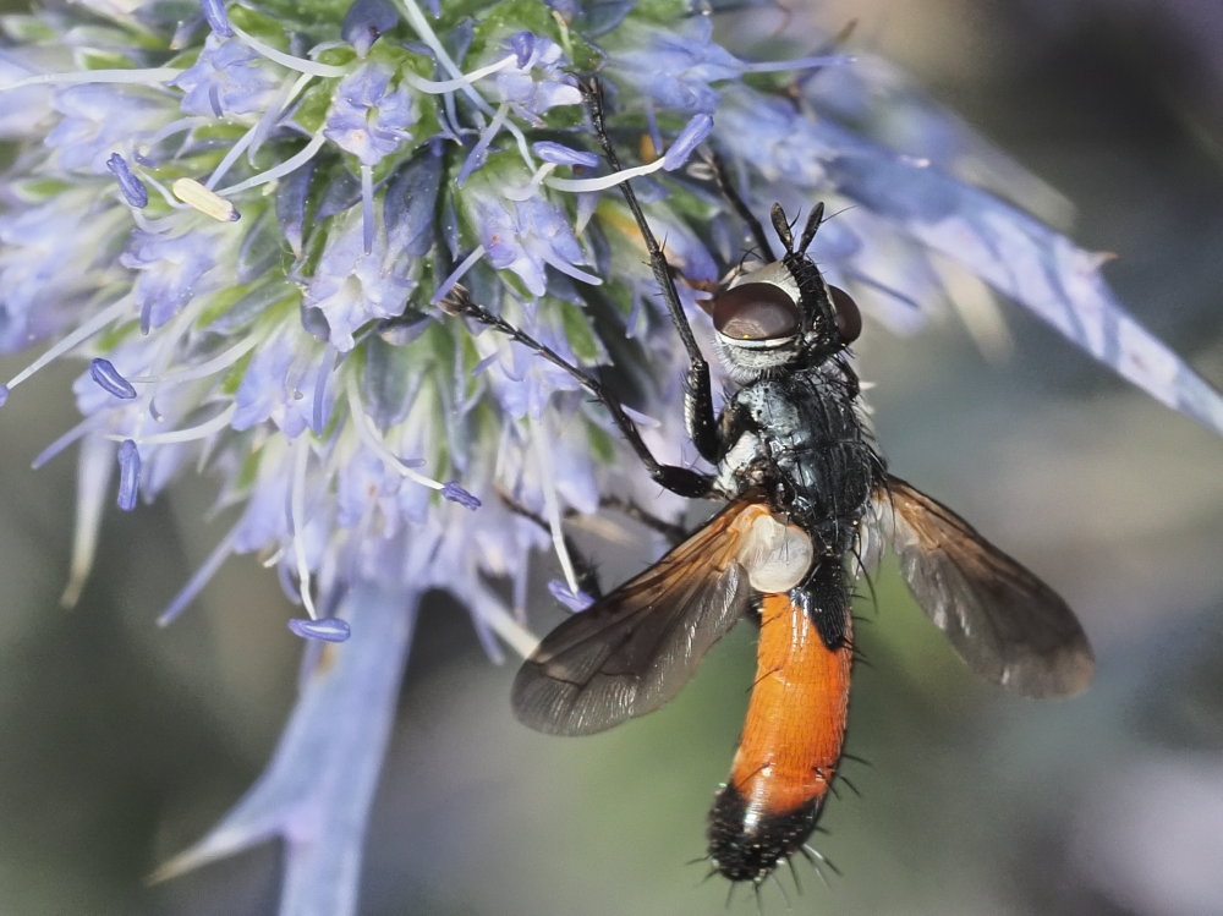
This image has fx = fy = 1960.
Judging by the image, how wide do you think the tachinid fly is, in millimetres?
8 mm
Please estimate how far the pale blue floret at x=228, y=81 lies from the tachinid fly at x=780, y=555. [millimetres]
12 mm
